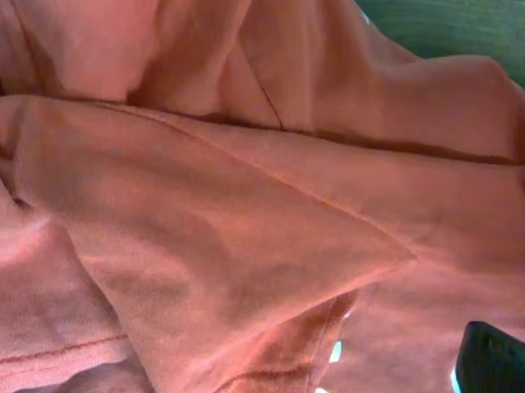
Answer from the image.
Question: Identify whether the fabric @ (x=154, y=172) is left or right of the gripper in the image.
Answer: Left

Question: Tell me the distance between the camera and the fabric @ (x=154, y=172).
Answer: 0.161m

